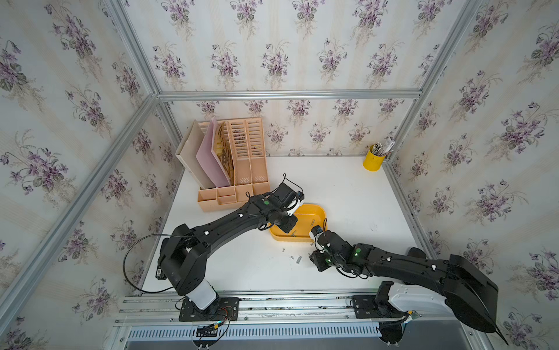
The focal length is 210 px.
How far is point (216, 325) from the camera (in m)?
0.708
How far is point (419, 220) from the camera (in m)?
1.028
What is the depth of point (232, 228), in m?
0.504
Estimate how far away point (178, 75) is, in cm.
91.9
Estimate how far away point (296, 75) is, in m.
0.935
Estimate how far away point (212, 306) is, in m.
0.644
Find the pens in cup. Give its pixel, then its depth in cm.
(383, 150), 109.3 cm
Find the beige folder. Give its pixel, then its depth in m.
(188, 151), 0.848 m
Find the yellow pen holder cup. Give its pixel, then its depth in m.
(372, 162), 1.115 m
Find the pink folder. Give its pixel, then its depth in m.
(218, 178), 0.974 m
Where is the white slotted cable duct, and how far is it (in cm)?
(132, 336), 70.1 cm
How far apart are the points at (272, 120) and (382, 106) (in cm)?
55.1
